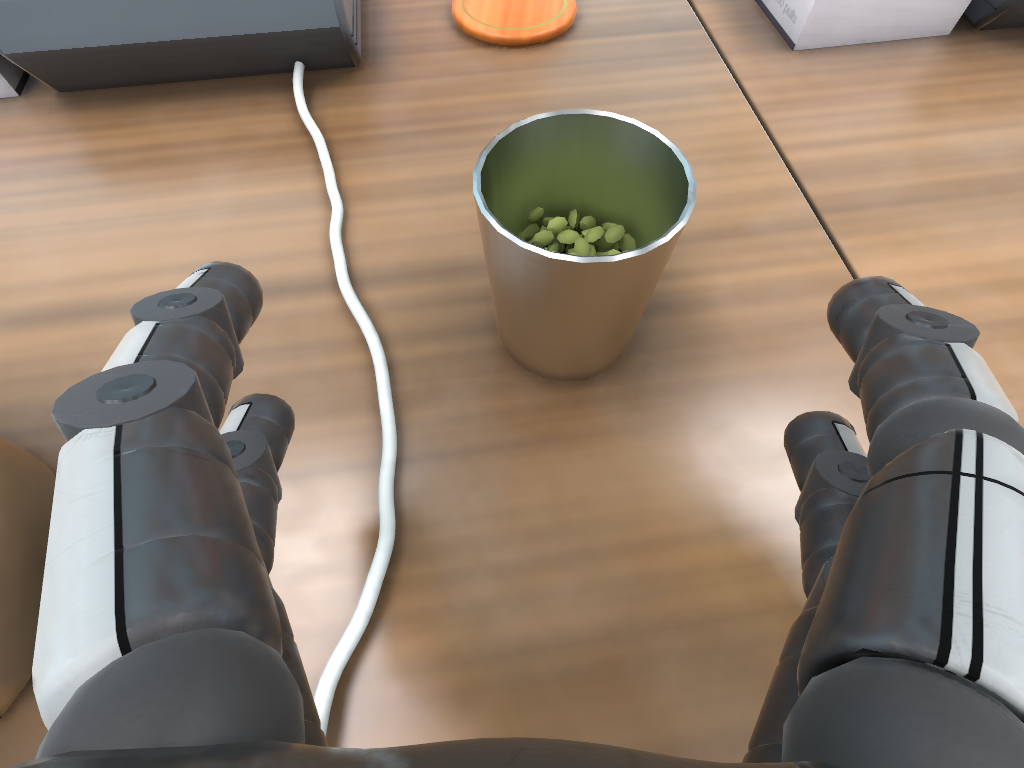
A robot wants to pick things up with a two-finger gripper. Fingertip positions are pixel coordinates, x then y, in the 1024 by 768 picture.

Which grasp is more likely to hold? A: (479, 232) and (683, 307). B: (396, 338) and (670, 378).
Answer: A

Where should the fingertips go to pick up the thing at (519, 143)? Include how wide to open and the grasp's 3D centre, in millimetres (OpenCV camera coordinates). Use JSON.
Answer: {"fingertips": [[461, 277], [679, 304]], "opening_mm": 90, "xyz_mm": [23, -38, 220]}

